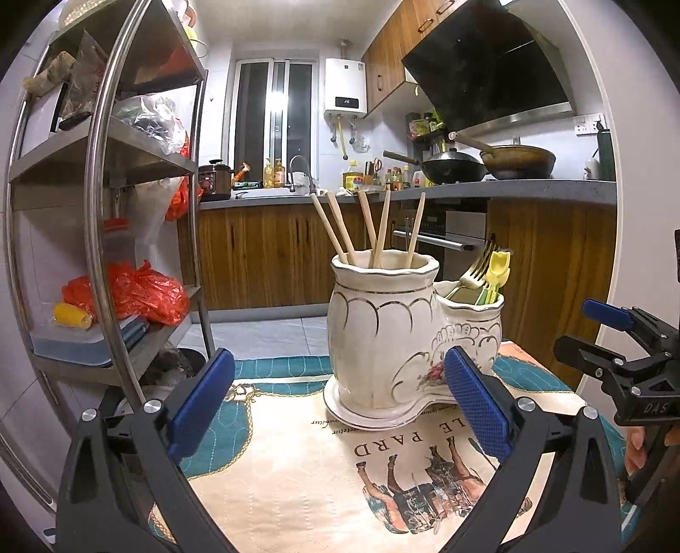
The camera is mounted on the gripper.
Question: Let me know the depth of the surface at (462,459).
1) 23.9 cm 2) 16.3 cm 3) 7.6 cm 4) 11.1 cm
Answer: 2

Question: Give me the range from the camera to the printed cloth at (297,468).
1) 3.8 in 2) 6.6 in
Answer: 2

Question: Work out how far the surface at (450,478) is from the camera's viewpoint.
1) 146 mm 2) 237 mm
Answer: 1

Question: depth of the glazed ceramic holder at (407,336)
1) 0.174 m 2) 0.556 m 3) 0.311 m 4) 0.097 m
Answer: 1

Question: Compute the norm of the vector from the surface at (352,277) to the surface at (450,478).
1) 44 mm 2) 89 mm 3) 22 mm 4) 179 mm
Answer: 4

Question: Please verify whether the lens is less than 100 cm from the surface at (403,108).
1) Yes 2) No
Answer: 2

